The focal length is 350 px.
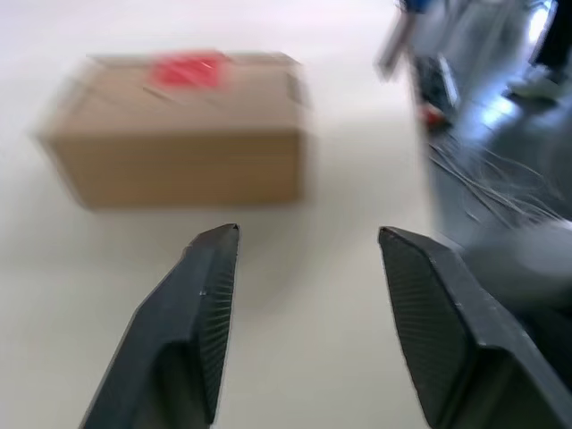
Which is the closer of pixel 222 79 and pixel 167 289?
pixel 167 289

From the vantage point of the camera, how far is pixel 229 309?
0.263 feet

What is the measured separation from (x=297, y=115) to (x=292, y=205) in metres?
0.059

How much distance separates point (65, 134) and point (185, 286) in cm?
17.7

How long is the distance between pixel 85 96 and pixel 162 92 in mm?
49

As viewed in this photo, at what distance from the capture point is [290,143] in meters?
0.198

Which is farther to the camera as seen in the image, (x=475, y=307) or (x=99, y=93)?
(x=99, y=93)

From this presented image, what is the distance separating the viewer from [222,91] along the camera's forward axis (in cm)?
22.5

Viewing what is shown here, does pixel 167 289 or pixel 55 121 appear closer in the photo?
pixel 167 289

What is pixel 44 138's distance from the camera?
0.198m

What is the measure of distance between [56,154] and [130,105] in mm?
51

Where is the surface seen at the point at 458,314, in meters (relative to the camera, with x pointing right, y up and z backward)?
(0.030, -0.017, -0.060)

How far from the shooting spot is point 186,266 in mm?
71

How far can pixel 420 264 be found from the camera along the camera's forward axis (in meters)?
0.074

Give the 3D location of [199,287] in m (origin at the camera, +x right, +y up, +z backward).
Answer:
(-0.016, -0.014, -0.066)

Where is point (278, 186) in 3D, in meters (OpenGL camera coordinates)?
(-0.004, 0.017, -0.219)

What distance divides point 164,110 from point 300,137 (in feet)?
0.277

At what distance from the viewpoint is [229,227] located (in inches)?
3.82

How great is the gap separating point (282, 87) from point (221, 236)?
0.170m

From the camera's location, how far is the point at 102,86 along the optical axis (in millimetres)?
232

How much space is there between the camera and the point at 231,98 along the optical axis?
0.219 meters
